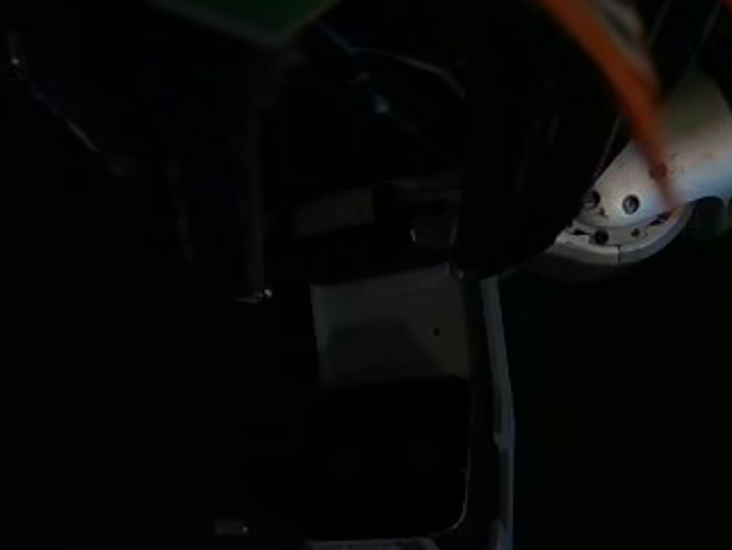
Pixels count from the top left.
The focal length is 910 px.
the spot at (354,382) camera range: 0.210 metres
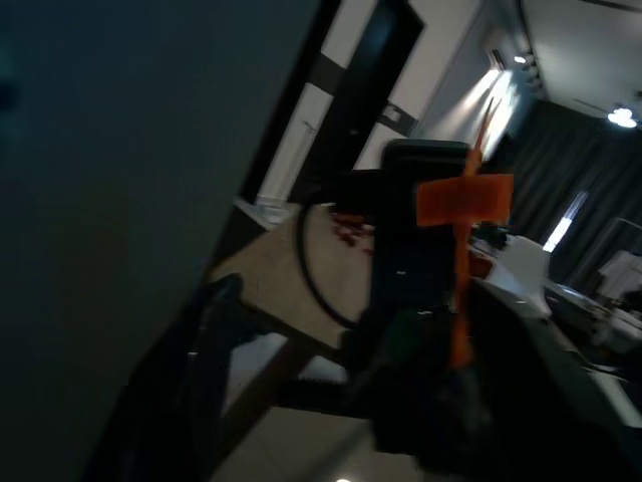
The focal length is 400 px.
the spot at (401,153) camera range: 0.178 metres
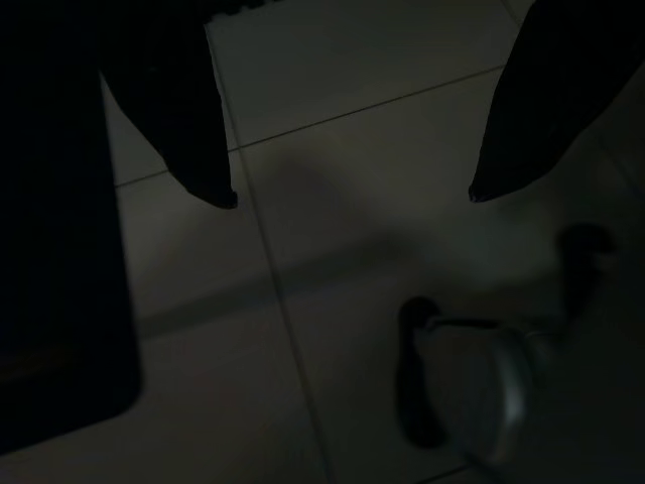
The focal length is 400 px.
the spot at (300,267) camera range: 0.587 metres
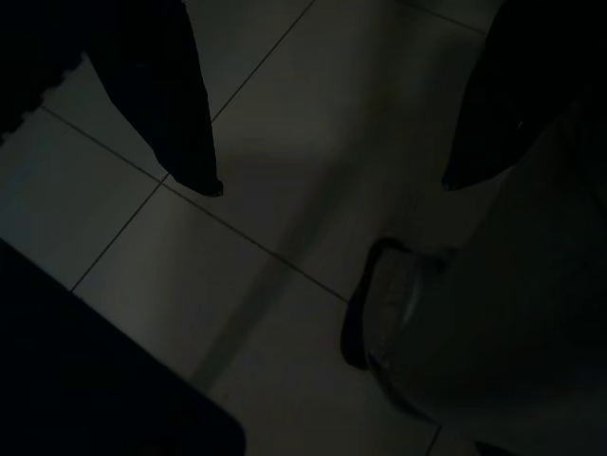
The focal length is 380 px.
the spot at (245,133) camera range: 0.670 metres
